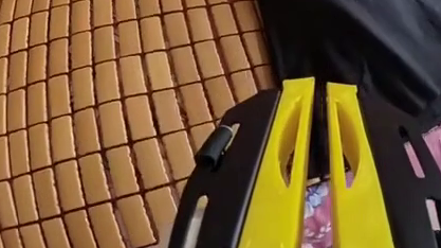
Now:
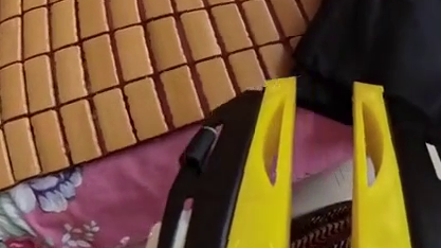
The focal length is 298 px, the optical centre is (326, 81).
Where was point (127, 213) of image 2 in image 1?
hidden
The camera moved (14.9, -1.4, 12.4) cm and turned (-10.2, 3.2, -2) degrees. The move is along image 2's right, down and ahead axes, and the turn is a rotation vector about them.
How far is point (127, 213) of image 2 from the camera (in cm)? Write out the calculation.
Same point in image 1: hidden, so can't triangulate
Depth by eye ~ 17.2 cm
